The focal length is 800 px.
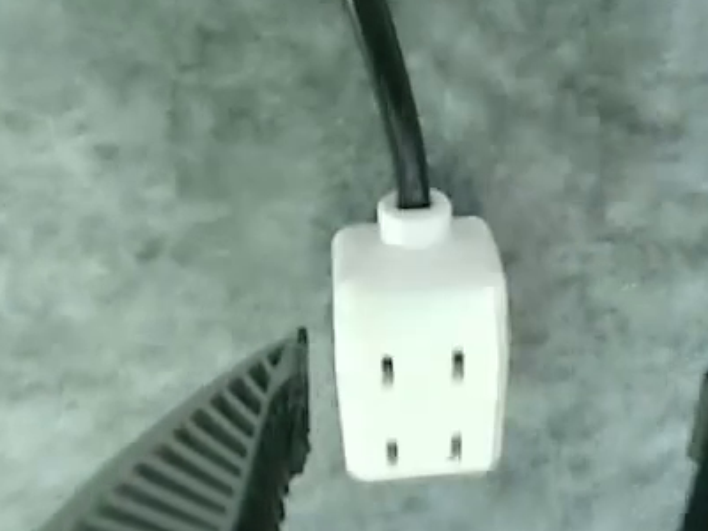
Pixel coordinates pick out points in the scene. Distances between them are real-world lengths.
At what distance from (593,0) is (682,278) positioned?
6.0 centimetres

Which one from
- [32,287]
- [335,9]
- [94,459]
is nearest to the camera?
[335,9]

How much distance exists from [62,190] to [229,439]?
6.6 cm

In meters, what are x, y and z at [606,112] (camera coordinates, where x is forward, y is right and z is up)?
(0.137, 0.044, 0.027)

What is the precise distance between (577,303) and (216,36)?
86 mm

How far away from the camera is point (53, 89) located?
13.5 cm

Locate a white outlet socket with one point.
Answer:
[422,347]

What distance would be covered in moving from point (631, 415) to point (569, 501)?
0.028 m

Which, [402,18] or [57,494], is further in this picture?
[57,494]

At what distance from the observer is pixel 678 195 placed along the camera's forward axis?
0.146m

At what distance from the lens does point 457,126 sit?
0.454 feet

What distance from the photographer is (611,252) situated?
153 mm

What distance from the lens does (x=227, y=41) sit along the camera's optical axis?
13.0 centimetres

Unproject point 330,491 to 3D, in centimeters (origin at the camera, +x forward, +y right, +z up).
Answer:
(18.5, -0.5, -5.1)

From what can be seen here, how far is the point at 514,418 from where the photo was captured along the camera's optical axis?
175 mm

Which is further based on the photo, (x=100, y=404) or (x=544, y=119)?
(x=100, y=404)

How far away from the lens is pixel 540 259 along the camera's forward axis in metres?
0.153

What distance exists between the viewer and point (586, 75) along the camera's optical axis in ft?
0.438
